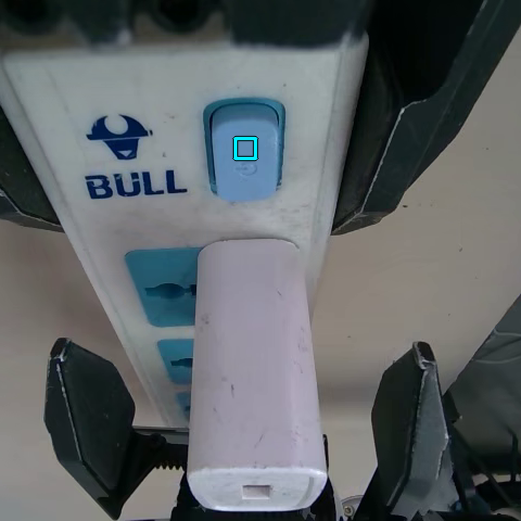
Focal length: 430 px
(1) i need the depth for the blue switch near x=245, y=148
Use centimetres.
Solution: 6.9
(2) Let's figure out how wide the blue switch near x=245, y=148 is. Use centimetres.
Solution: 1.1
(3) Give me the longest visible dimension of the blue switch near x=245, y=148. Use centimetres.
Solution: 1.7
